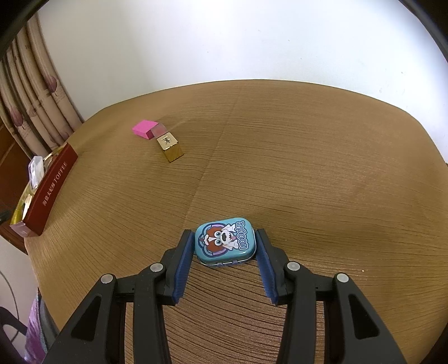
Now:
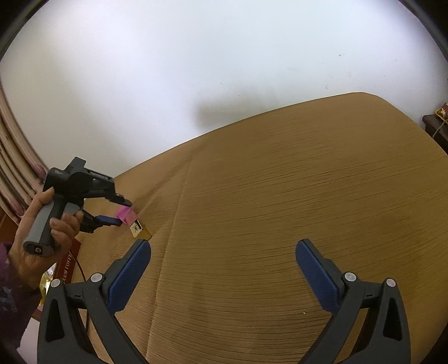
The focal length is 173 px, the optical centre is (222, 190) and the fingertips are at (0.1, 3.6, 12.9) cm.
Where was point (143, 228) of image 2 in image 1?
[178, 141]
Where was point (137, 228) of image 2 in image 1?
[168, 140]
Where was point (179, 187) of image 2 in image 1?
[224, 114]
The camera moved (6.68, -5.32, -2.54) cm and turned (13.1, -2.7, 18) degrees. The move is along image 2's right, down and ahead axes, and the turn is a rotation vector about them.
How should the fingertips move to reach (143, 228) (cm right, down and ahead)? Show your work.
In image 1: (178, 141)
Lens distortion: too large to triangulate
Depth by eye ≈ 25.1 cm
Right of the camera ≈ -12.6 cm
Down from the camera ≈ 6.1 cm
Offset = (right, down, depth) − fingertips = (-12.6, 6.1, 25.1) − (0.1, 3.6, 12.9) = (-12.7, 2.5, 12.2) cm
Is that point where the fingertips would close? no
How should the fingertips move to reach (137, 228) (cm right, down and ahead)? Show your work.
In image 1: (168, 140)
Lens distortion: too large to triangulate
Depth by eye ≈ 25.3 cm
Right of the camera ≈ -13.9 cm
Down from the camera ≈ 6.2 cm
Offset = (right, down, depth) − fingertips = (-13.9, 6.2, 25.3) − (0.1, 3.6, 12.9) = (-14.0, 2.6, 12.4) cm
Is that point where the fingertips would close? no
